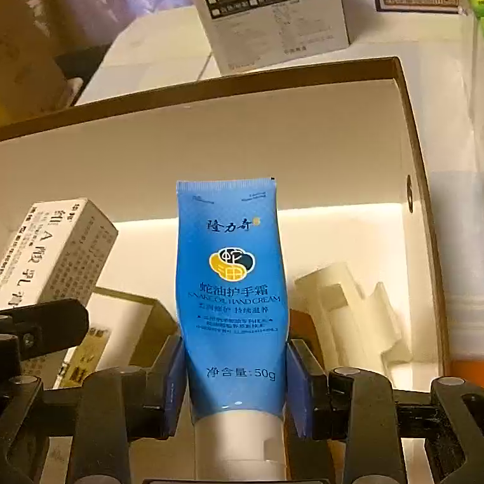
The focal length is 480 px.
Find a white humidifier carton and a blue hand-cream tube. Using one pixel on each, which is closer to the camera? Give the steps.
White humidifier carton: at (284, 13), depth ≈ 40.3 cm
Blue hand-cream tube: at (231, 282), depth ≈ 16.1 cm
Depths: 16.1 < 40.3
Answer: blue hand-cream tube
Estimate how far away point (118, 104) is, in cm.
27.2
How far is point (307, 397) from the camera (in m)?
0.101
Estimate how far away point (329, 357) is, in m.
0.237
